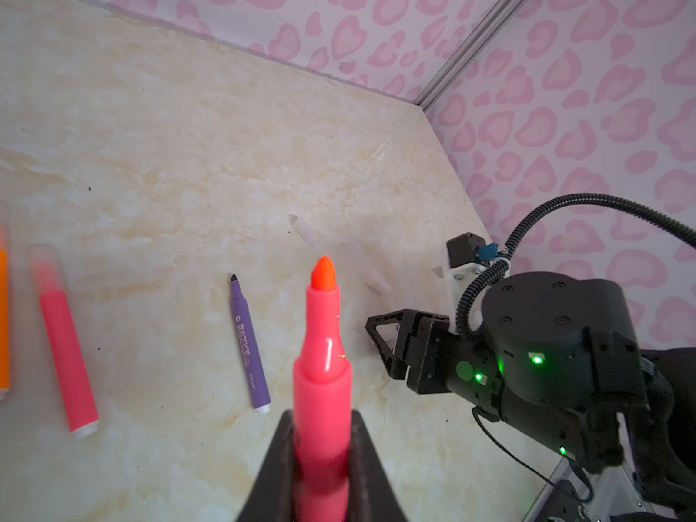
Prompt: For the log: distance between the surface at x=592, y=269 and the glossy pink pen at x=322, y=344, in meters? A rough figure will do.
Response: About 0.71 m

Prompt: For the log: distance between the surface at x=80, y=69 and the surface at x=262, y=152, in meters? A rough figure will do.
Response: About 0.20 m

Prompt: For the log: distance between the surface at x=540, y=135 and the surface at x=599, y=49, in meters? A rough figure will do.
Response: About 0.14 m

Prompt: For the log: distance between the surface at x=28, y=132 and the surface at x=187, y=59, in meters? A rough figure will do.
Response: About 0.22 m

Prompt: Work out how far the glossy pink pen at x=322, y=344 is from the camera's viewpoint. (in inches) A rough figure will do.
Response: About 3 in

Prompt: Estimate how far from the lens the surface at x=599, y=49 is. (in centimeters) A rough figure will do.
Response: About 56 cm

